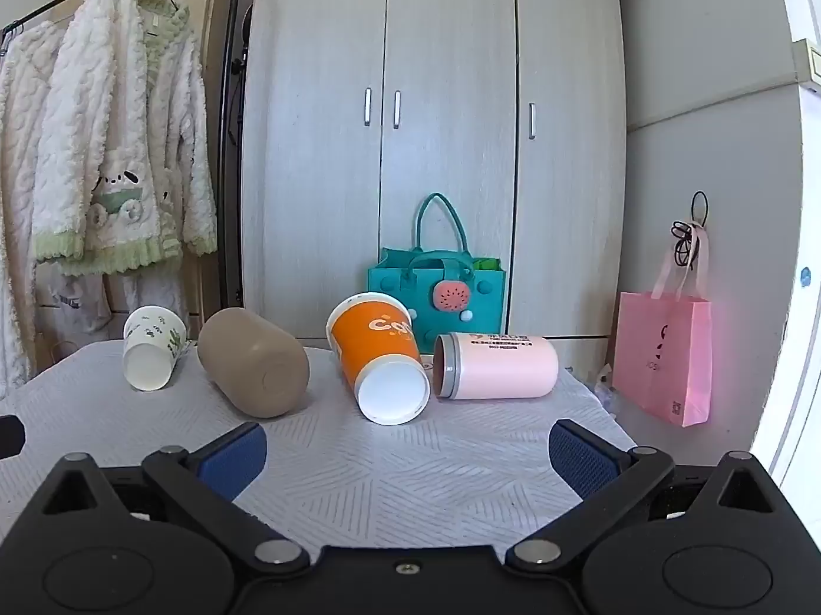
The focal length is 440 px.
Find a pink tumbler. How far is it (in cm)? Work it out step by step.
Location: (474, 366)
Edges: (433, 366), (559, 366)
Span in pixels = 559 - 433 = 126 px
Actual span: about 12.0 cm
Depth = focal length * actual span / span in pixels = 440 * 12.0 / 126 = 41.9 cm
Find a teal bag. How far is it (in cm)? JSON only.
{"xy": [451, 291], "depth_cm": 91.3}
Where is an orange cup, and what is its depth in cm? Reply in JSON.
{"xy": [369, 333], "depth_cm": 38.1}
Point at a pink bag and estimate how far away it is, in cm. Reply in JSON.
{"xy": [664, 333], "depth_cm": 86.4}
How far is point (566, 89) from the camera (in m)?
1.023
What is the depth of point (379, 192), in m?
1.056
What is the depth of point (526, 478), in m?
0.287
